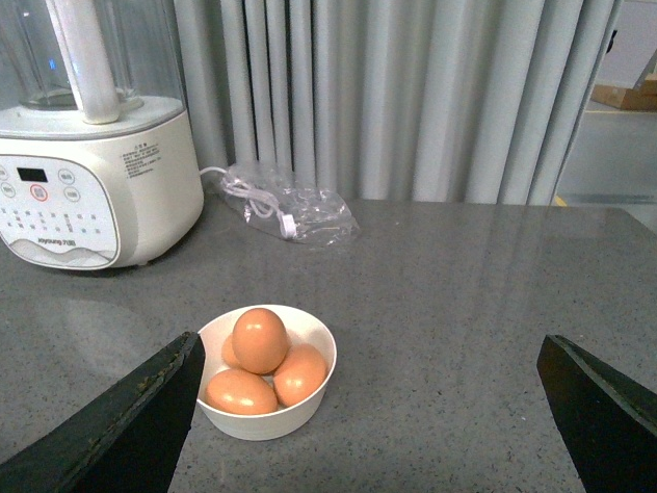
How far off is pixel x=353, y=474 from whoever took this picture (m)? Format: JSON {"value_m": 0.284}
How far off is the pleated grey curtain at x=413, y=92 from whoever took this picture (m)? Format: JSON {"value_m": 0.661}
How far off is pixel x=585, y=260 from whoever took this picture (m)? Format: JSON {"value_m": 0.540}
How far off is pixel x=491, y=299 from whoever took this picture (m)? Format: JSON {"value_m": 0.465}
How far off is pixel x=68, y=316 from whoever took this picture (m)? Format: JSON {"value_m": 0.439}
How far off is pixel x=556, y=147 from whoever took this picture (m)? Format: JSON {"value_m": 0.651}
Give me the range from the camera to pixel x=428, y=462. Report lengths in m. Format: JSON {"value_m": 0.291}
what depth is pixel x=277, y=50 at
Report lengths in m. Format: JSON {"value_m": 0.596}
